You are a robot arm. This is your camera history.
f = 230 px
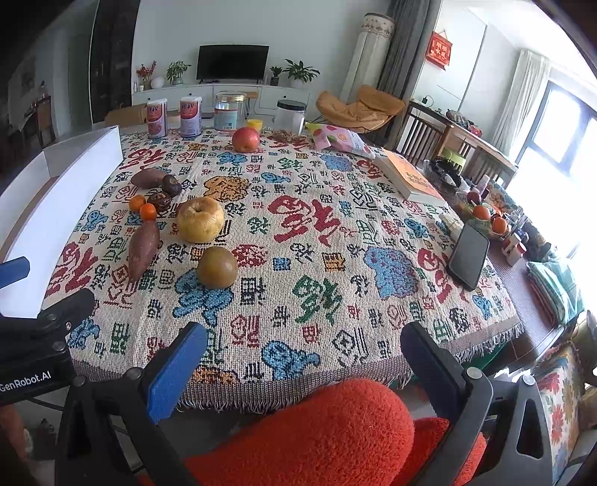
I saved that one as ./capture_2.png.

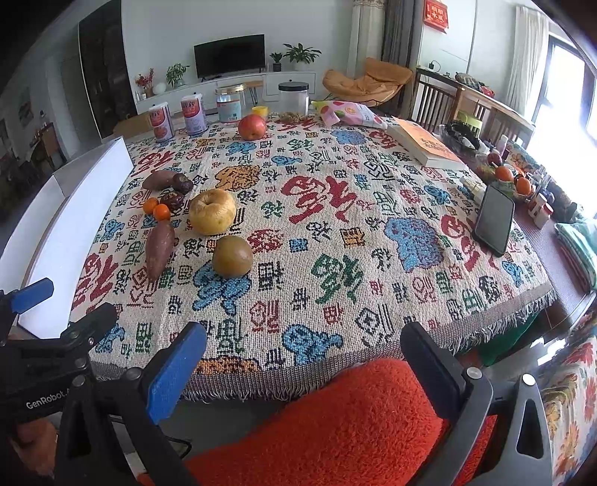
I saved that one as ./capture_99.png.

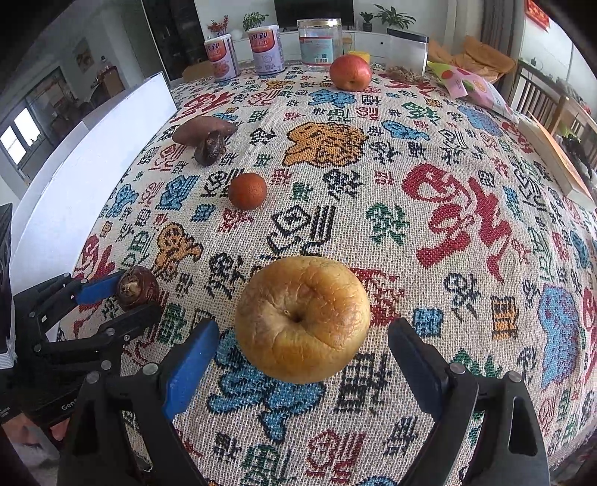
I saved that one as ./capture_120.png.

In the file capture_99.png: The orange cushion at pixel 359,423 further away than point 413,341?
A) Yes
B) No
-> A
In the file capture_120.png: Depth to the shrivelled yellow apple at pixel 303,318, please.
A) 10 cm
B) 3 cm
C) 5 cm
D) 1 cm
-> A
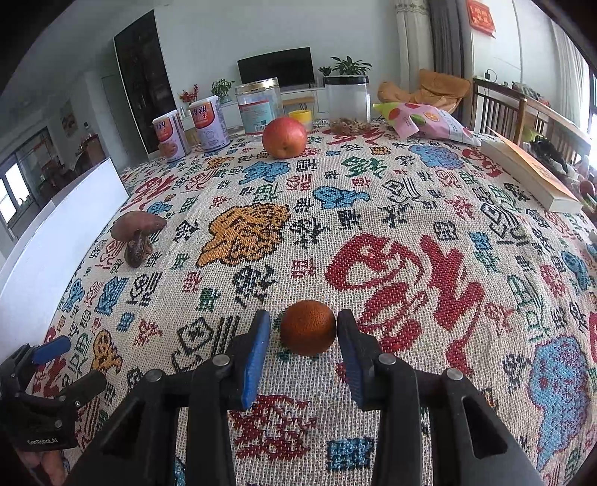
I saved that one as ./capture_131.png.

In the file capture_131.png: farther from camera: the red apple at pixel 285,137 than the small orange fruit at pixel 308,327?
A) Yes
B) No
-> A
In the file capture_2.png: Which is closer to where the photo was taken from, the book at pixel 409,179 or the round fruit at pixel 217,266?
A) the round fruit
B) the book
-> A
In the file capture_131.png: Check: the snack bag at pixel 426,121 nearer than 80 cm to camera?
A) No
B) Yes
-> B
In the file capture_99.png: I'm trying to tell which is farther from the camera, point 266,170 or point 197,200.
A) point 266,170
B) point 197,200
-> A
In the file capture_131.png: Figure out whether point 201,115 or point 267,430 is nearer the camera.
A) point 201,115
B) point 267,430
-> B
